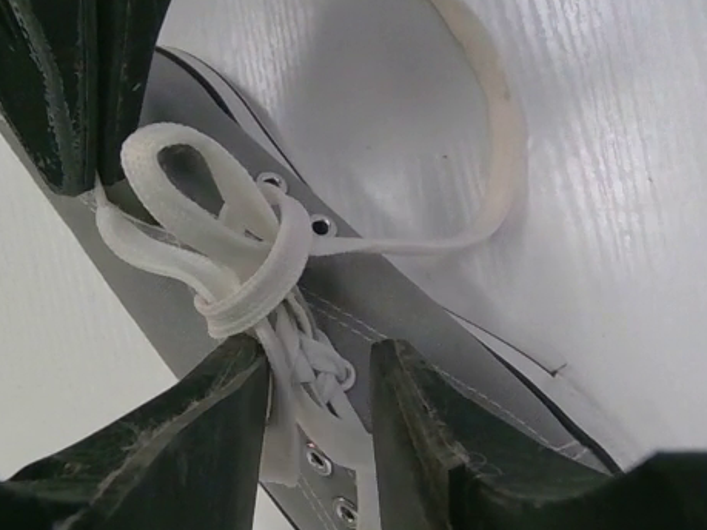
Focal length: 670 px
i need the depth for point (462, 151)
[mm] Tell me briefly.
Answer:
From the viewpoint of this photo, point (462, 151) is 206 mm away.
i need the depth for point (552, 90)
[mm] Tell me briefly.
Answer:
From the viewpoint of this photo, point (552, 90) is 199 mm away.
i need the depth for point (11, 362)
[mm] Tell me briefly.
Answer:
From the viewpoint of this photo, point (11, 362) is 249 mm away.
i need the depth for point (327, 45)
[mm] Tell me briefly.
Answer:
From the viewpoint of this photo, point (327, 45) is 215 mm away.
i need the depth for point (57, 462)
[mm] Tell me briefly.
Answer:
From the viewpoint of this photo, point (57, 462) is 79 mm away.
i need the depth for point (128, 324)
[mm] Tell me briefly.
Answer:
From the viewpoint of this photo, point (128, 324) is 236 mm away.
